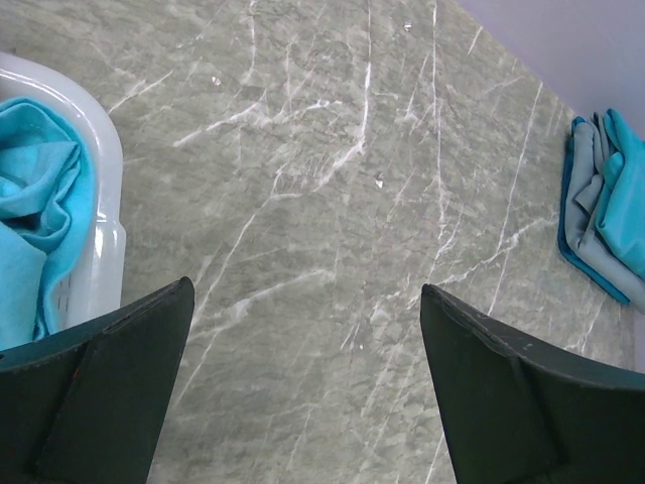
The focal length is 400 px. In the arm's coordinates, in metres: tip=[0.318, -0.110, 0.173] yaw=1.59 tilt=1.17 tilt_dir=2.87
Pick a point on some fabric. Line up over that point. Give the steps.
Fabric: at (45, 163)
Where the gripper would land: (186, 304)
Error right in the picture ≈ -0.089 m
Error up in the picture ≈ 0.049 m
Picture right, in the arm's axes = (cos(yaw), sin(yaw)) = (cos(1.59), sin(1.59)) = (-0.019, 1.000)
Picture up, in the arm's axes = (-sin(yaw), cos(yaw)) = (-1.000, -0.019)
Move = error right × picture right + error up × picture up = -0.089 × (-0.019, 1.000) + 0.049 × (-1.000, -0.019) = (-0.047, -0.090) m
New position = tip + move = (0.318, -0.110) + (-0.047, -0.090) = (0.271, -0.200) m
Length of the move = √((-0.047)² + (-0.090)²) = 0.102 m
Lined up before the move (within 0.02 m)? 0.102 ≥ 0.02, so no
